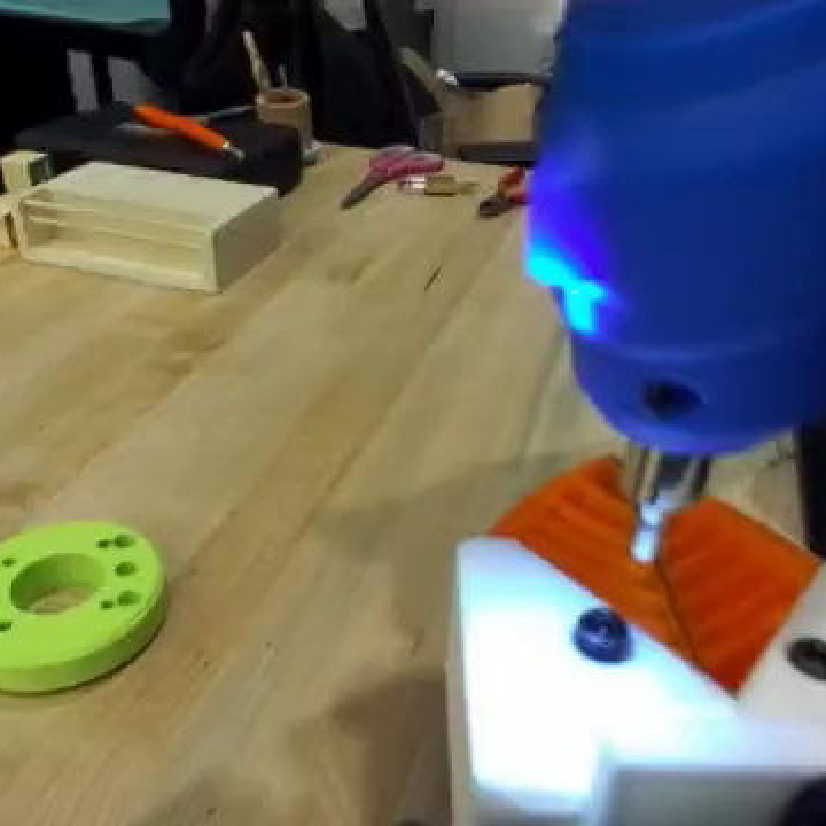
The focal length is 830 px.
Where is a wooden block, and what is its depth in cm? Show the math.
Pixel: (157, 228)
Edges: (16, 208), (277, 245)
Apparent size = sqrt((277 - 16)^2 + (245 - 208)^2) = 264 px
Real size: about 21.2 cm
Distance from the camera = focal length * real size / apparent size = 830 * 21.2 / 264 = 66.7 cm
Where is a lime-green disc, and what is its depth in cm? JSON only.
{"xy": [53, 604], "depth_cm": 37.1}
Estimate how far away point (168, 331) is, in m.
0.60
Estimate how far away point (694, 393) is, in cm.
9.6
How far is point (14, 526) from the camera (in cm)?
41.8
